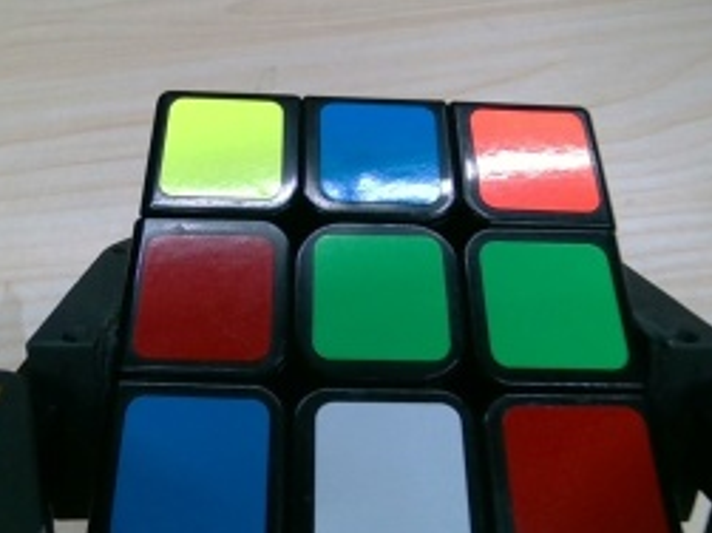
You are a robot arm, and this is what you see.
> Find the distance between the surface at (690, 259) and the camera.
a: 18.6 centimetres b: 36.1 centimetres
a
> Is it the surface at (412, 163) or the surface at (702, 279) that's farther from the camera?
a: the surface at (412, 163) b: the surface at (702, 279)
b
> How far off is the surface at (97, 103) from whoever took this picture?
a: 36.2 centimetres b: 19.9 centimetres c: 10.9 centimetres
b
